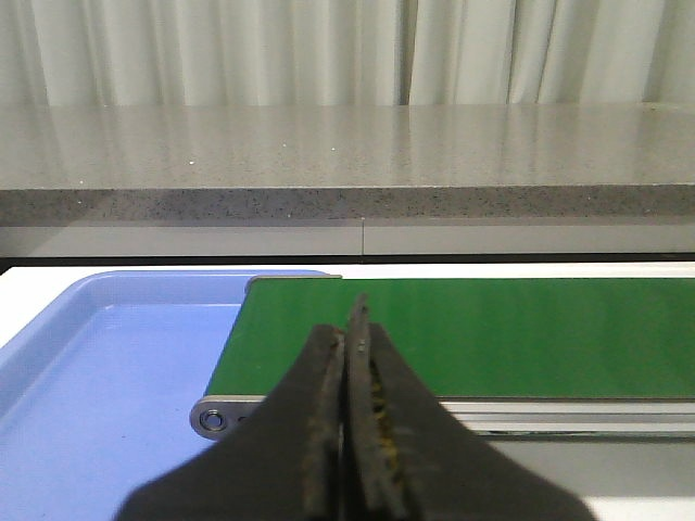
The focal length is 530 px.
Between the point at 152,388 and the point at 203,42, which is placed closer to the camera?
the point at 152,388

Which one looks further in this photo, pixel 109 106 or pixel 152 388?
pixel 109 106

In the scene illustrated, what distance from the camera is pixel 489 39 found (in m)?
1.12

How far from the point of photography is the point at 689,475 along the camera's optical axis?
0.32 meters

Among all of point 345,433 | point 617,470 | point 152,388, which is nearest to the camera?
point 345,433

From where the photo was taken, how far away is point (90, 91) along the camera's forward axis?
116.0 cm

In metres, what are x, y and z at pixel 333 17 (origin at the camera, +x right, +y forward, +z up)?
(-0.030, 1.097, 0.448)

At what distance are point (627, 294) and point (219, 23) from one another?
97.0 cm

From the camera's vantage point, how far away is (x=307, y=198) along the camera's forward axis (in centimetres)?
60.0

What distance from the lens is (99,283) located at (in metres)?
0.53

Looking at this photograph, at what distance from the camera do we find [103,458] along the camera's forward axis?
1.148ft

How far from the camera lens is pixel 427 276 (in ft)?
1.98

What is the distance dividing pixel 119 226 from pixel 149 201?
1.99 inches

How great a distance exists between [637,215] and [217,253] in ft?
1.59

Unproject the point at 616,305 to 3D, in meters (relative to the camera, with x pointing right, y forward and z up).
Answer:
(0.198, 0.396, -0.051)

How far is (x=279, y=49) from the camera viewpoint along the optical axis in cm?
112.8

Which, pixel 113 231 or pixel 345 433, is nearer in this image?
pixel 345 433

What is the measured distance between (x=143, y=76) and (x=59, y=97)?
19.0 centimetres

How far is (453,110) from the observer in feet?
3.63

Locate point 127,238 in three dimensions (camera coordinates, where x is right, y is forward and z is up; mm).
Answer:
(-258, 626, -2)

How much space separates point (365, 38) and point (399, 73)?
106 mm

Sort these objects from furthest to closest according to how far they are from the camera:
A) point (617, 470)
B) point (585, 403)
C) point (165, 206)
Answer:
point (165, 206) → point (617, 470) → point (585, 403)

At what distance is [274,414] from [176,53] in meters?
1.19
